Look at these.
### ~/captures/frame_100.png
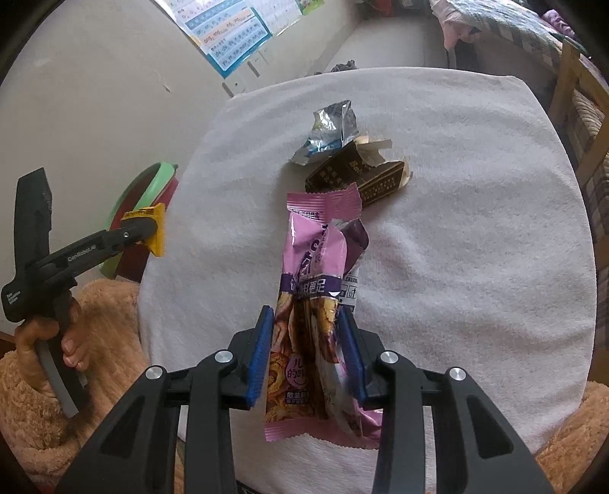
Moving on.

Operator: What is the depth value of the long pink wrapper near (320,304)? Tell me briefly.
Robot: It's about 4.0 inches away.
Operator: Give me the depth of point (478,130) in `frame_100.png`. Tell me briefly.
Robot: It's 6.6 inches away.
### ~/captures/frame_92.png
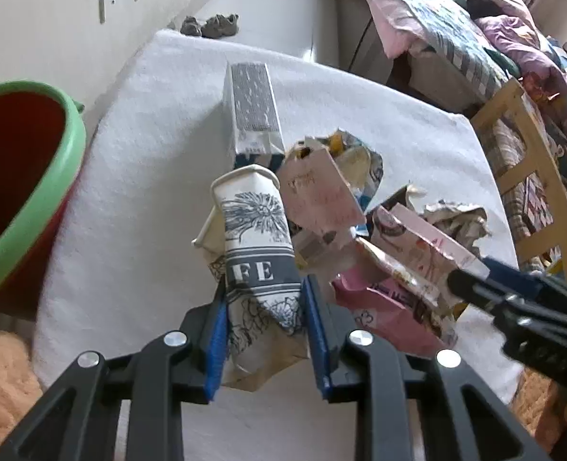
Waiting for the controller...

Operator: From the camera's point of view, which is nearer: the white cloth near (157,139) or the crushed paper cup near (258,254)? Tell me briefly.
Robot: The crushed paper cup is nearer the lens.
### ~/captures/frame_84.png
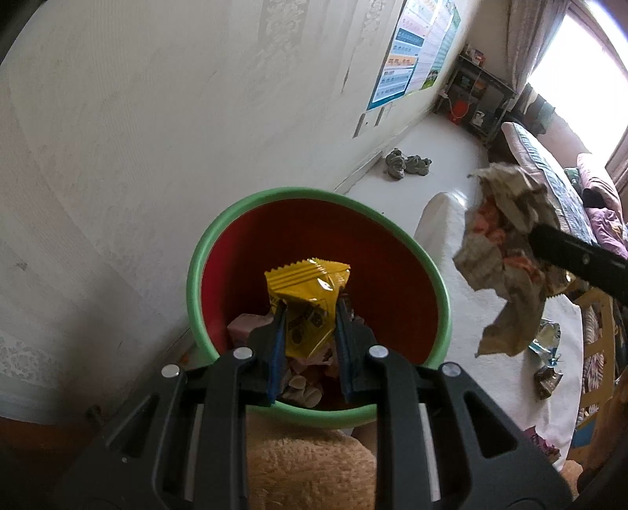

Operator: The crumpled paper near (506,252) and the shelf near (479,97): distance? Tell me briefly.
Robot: Close to 109.1 inches.
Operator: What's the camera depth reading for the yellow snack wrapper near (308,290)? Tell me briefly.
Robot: Depth: 3.8 inches.
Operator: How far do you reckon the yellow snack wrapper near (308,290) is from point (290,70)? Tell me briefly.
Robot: About 12.8 inches.
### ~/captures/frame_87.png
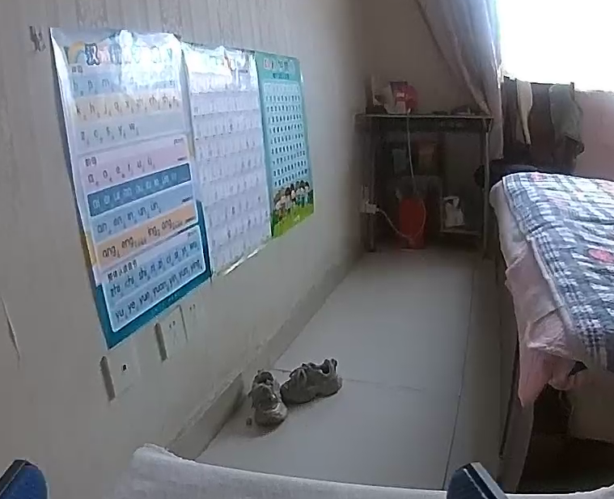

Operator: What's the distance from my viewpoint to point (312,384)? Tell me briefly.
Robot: About 51.4 inches from the camera.
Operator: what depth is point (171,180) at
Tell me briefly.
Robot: I'd say 40.0 inches.
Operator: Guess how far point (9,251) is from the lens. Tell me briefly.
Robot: Approximately 24.6 inches.
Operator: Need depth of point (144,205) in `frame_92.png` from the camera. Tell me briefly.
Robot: Close to 8.2 inches.
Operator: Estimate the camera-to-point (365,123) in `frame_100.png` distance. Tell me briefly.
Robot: It's roughly 8.8 inches from the lens.
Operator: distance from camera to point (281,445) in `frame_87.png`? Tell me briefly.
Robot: Roughly 44.7 inches.
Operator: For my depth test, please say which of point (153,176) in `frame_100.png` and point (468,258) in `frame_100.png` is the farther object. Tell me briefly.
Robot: Looks like point (153,176) in `frame_100.png`.
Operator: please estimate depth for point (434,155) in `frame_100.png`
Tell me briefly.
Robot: I'd estimate 7.1 inches.
